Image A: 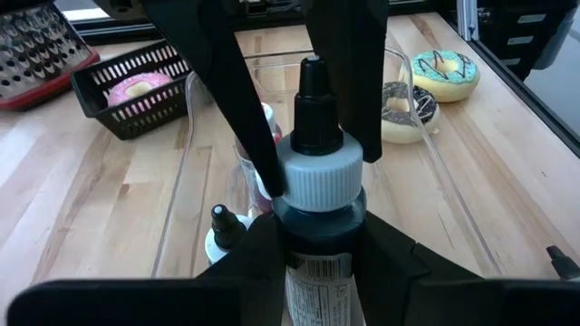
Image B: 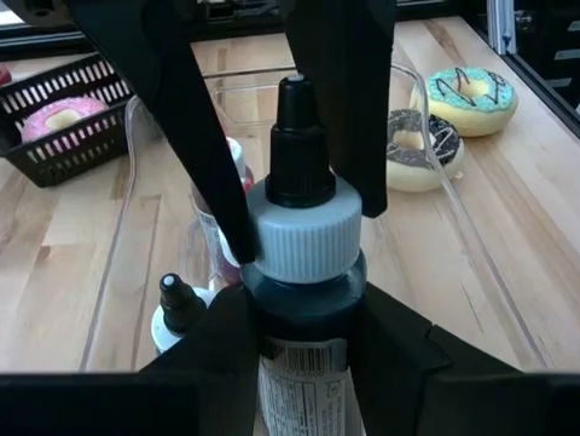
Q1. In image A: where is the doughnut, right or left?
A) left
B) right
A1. B) right

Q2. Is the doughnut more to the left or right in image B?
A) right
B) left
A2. A) right

